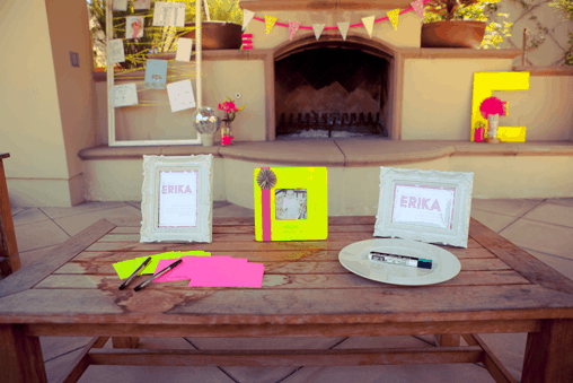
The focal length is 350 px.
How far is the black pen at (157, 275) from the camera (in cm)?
77.6
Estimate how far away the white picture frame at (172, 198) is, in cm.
101.0
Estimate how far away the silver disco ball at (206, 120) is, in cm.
292.6
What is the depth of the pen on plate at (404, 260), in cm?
81.4
